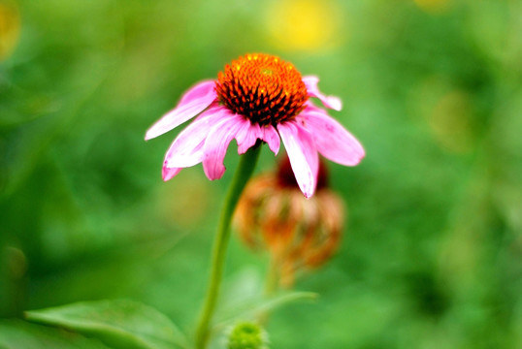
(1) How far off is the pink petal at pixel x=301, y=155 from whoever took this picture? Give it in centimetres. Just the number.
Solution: 28.9
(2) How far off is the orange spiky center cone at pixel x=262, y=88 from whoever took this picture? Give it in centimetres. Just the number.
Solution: 30.0
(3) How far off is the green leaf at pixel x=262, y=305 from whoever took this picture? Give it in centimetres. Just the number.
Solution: 32.0
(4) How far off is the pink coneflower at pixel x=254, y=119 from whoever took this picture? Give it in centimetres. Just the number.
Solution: 30.0
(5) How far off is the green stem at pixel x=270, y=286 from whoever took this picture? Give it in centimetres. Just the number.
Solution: 40.7
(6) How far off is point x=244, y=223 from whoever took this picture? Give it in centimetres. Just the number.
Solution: 42.4
